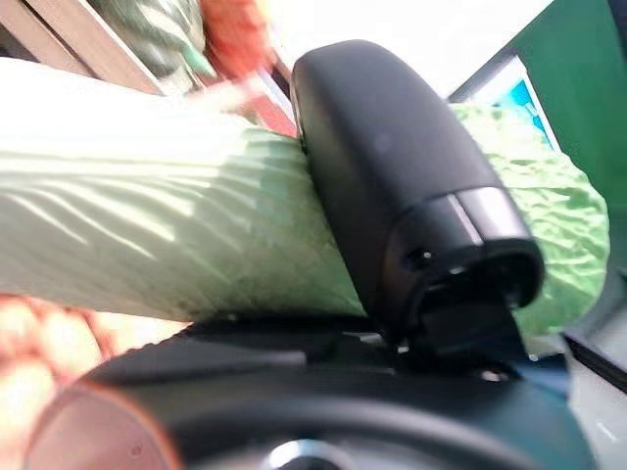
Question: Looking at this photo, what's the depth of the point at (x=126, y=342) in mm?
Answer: It's roughly 441 millimetres from the lens.

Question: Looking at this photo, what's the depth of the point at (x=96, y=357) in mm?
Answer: It's roughly 421 millimetres from the lens.

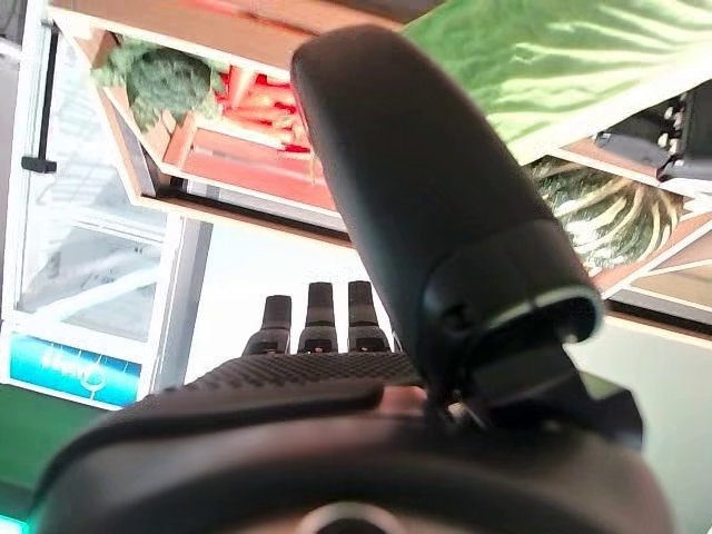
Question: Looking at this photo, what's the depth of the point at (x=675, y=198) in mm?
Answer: It's roughly 462 millimetres from the lens.

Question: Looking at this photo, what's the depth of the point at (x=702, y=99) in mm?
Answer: It's roughly 197 millimetres from the lens.

